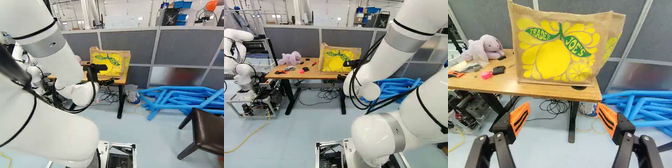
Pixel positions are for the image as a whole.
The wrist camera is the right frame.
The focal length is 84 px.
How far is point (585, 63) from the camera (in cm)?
40.7
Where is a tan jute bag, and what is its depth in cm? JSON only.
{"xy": [558, 52], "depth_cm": 41.0}
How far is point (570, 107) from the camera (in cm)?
118.7
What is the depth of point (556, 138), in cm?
89.4
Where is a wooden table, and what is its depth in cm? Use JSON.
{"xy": [553, 91], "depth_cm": 43.1}
